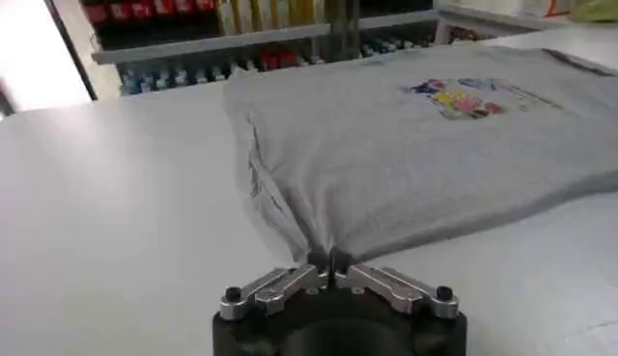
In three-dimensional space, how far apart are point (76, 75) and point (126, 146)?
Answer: 182.6 cm.
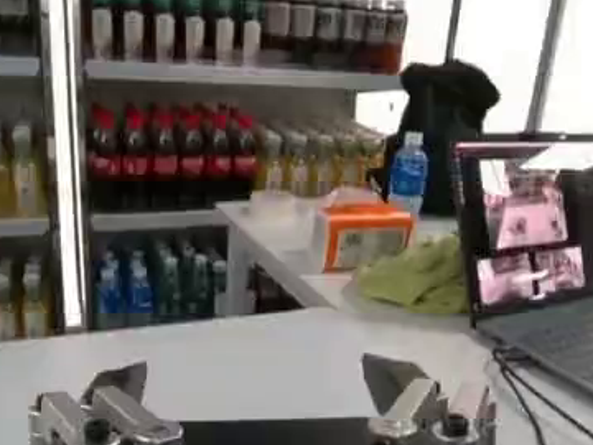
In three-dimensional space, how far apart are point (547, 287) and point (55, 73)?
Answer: 95.9 cm.
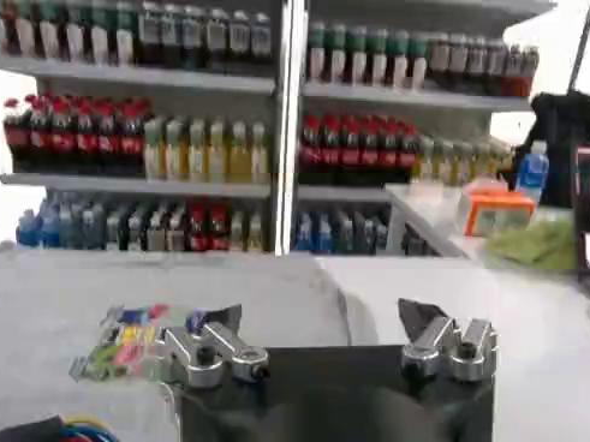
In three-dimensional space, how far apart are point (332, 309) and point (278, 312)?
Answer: 7.6 cm.
